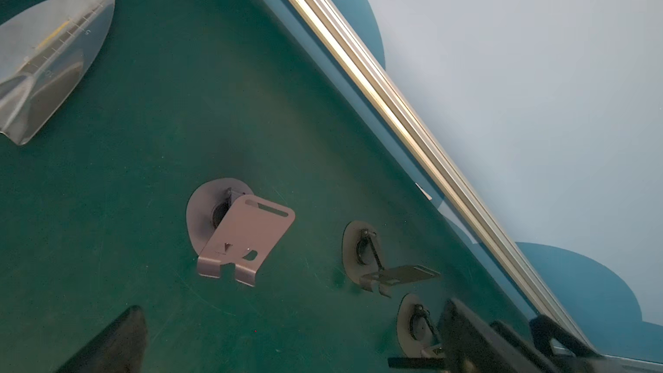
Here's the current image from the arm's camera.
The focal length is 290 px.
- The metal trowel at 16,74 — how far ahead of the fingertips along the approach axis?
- 17 cm
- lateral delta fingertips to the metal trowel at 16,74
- 21 cm left
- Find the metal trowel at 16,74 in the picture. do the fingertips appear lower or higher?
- lower
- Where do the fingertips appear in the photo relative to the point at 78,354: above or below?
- above
